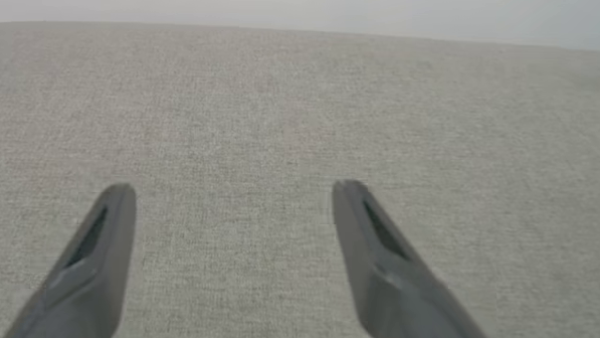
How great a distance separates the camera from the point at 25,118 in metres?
0.299

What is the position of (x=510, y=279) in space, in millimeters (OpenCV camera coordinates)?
(92, 48, 239)

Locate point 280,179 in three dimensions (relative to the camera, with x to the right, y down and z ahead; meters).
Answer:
(-0.011, 0.005, 0.272)

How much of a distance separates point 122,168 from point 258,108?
3.88 inches

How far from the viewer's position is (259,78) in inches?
14.09

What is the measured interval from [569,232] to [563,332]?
0.059 meters

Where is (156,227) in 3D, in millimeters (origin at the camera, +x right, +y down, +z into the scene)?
(-69, 28, 239)

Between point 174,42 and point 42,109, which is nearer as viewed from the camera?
point 42,109

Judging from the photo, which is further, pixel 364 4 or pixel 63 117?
pixel 364 4

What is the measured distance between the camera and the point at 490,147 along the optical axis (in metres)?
0.312

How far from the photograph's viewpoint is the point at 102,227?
0.297ft

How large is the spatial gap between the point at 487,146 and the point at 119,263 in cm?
26.8

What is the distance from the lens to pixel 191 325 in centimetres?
20.5

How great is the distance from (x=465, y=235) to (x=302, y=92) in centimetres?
14.6

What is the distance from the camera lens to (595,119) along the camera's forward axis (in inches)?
13.84

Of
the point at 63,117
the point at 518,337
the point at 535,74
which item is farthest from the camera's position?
the point at 535,74

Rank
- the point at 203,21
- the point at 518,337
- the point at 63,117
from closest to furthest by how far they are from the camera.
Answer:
the point at 518,337
the point at 63,117
the point at 203,21

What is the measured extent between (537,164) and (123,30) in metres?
0.339

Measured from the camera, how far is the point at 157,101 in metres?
0.322

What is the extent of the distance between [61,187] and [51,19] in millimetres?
408

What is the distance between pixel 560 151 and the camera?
317 millimetres

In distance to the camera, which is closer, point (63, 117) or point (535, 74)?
point (63, 117)

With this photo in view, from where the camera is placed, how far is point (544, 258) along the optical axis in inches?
9.86
